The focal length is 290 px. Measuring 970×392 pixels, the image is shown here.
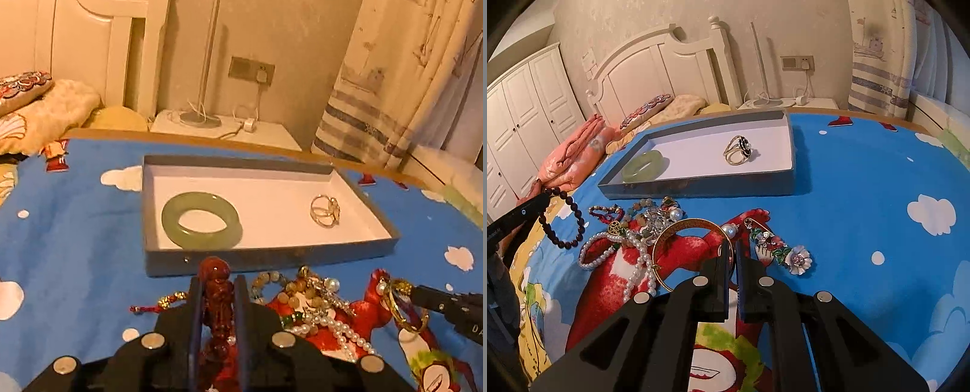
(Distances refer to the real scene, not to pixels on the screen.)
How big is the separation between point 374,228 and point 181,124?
777mm

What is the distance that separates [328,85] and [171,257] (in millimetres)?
1146

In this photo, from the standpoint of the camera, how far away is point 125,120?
912 millimetres

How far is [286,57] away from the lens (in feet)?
3.47

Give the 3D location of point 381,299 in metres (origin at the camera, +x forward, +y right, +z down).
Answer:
(0.263, 0.149, 0.106)

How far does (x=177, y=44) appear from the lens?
3.187 ft

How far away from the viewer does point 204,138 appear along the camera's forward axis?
1.657 ft

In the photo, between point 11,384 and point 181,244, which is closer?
point 11,384

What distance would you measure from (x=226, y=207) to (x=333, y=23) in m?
1.08

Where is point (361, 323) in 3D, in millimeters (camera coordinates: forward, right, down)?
(233, 114, 116)

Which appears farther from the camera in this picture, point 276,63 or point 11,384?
point 276,63

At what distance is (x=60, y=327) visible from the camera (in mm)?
165

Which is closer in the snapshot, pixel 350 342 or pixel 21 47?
pixel 350 342

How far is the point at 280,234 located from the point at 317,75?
1.01 meters

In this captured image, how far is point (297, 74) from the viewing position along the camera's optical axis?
110.4 cm

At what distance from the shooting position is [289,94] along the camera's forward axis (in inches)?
45.15

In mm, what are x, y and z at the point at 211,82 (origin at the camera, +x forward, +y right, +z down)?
(1075, -112, -450)

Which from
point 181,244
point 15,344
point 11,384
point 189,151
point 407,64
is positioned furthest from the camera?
point 407,64

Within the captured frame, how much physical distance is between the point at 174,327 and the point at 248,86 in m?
1.14

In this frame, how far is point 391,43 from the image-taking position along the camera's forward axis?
74.1cm

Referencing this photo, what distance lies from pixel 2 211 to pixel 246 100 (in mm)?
1028

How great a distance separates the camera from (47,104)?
2.356 ft

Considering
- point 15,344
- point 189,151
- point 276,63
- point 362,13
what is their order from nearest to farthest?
point 15,344, point 189,151, point 362,13, point 276,63
